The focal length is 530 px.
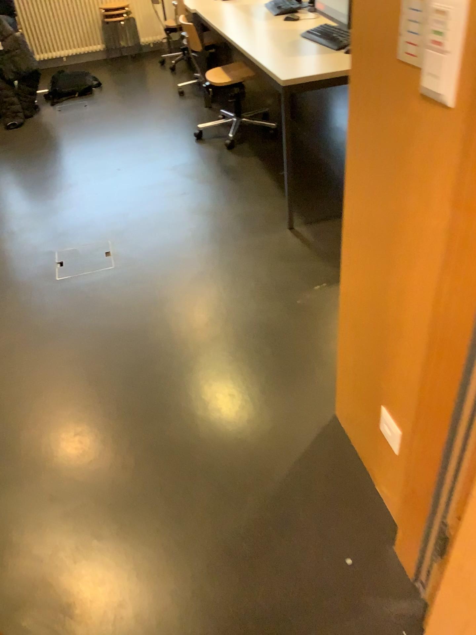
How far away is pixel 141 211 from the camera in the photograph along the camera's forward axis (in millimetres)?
3049

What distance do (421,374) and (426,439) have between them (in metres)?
0.14

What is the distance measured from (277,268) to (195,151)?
1620 millimetres

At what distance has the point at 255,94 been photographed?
4324 millimetres

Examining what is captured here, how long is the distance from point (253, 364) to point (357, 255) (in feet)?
2.69

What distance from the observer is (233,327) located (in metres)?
2.15

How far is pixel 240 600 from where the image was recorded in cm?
131

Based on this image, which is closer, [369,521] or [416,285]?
[416,285]

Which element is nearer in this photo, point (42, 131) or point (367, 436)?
point (367, 436)

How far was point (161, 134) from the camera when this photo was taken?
4.08 m

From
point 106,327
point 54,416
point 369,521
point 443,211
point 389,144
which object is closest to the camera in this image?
point 443,211

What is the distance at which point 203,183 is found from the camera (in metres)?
3.27

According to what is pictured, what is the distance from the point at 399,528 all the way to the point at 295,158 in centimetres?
262

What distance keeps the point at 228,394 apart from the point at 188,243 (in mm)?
1092

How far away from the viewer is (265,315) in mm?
2199

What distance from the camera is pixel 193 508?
152 centimetres

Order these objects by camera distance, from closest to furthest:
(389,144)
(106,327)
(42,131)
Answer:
(389,144), (106,327), (42,131)

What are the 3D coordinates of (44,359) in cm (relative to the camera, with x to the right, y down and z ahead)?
(-77, 20, 210)

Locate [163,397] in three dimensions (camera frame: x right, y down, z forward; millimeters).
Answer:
(-262, 308, 1887)

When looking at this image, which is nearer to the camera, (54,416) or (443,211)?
(443,211)

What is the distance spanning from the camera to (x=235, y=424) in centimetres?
176

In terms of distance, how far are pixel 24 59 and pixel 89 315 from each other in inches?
130

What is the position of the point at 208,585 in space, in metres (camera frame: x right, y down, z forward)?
(-0.07, 0.70, 1.35)
